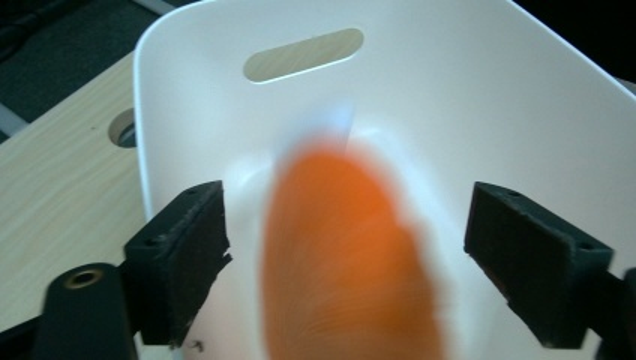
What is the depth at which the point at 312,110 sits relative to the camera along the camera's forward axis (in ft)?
0.824

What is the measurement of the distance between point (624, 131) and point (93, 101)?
0.404 m

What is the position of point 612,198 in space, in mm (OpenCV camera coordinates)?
(147, 10, 160)

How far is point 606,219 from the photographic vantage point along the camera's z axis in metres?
0.164

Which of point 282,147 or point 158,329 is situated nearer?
point 158,329

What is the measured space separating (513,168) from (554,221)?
15.4cm

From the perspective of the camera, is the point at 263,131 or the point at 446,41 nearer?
the point at 446,41

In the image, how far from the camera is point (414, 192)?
270 millimetres

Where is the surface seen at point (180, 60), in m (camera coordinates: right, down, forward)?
(-0.070, -0.062, 0.168)

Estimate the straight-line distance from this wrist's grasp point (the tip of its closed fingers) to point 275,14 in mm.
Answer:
127

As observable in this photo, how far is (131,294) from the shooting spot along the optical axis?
65 millimetres

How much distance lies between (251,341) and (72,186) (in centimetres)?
20.1

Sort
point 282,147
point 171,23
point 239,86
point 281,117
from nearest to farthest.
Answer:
point 171,23
point 239,86
point 281,117
point 282,147

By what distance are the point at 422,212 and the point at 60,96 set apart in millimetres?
1380

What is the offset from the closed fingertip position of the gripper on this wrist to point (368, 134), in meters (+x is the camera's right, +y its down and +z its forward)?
(0.036, -0.047, 0.178)

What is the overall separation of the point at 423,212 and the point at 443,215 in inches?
0.60

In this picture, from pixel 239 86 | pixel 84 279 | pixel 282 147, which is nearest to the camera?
pixel 84 279

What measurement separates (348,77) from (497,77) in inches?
3.85

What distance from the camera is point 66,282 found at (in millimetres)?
59

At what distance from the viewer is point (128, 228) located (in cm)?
25.6

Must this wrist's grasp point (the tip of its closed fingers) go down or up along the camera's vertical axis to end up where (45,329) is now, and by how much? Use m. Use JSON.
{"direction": "down", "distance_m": 0.016}

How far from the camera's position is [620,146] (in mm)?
152

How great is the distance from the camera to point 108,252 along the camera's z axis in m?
0.247

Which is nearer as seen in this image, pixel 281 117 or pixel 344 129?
pixel 281 117

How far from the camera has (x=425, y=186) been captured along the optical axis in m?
0.269

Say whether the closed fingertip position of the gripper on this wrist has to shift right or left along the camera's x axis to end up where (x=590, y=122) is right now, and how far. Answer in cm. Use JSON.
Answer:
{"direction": "right", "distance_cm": 12.5}

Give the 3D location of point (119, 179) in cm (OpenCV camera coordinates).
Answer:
(-17.0, 0.0, 27.8)
